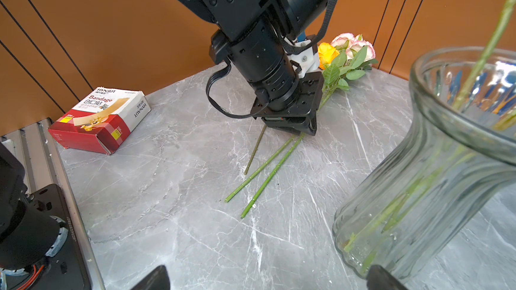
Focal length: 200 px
If the vase located at <454, 161> were picked up and set down at the red bandage box located at <95, 127>, it would have traveled across the image to the left.
the red bandage box located at <95, 127> is the destination; in depth from the camera, the vase located at <454, 161> goes farther
The vertical direction in the image that takes the gripper toward the vase located at <454, 161> is up.
